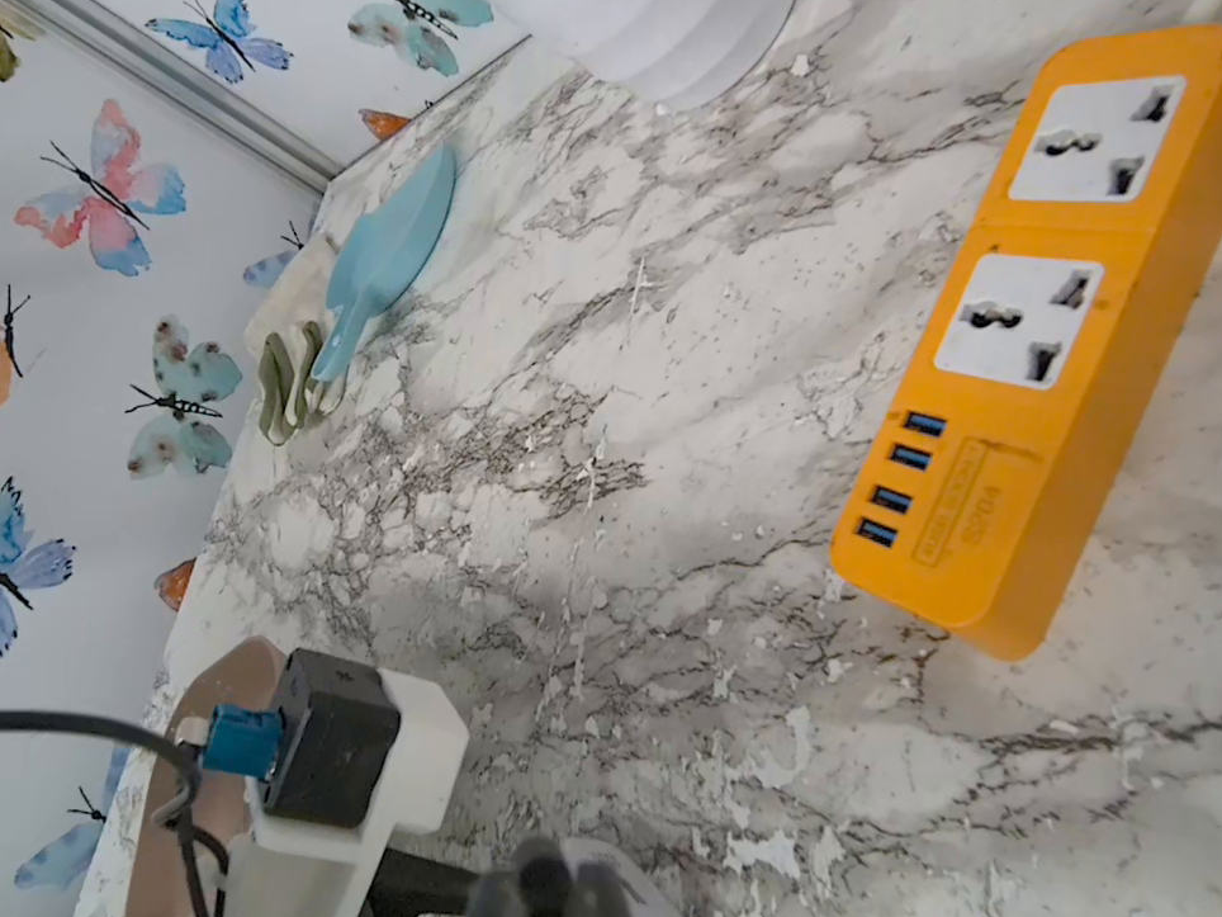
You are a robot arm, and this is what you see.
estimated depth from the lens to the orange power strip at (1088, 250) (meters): 0.216
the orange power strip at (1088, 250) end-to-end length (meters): 0.156
